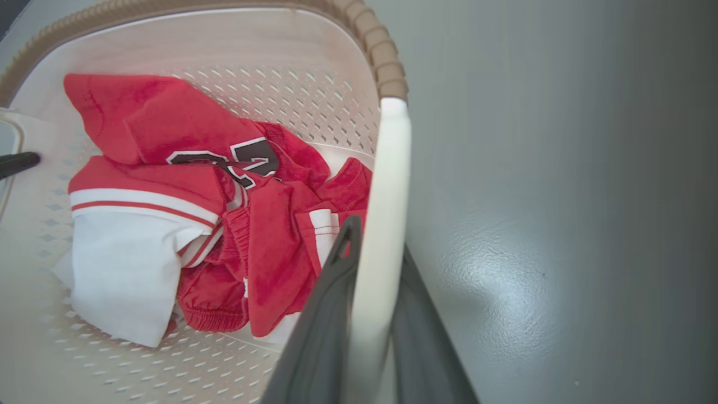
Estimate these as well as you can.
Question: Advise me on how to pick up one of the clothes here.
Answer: Pinch a loose fold of the fabric from above and lift slowly so it doesn't snag on the other clothes.

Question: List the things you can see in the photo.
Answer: There are red and white clothes in a pale perforated basket with a brown rim, a plain grey surface, and dark gripper fingers.

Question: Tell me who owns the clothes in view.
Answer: The photo doesn't show who owns them, so I can't tell.

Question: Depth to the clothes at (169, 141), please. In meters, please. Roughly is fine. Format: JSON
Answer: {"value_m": 0.19}

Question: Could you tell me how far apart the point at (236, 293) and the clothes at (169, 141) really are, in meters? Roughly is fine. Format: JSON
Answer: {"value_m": 0.12}

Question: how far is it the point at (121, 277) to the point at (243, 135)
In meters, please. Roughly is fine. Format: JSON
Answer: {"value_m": 0.13}

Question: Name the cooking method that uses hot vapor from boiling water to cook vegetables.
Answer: Steaming

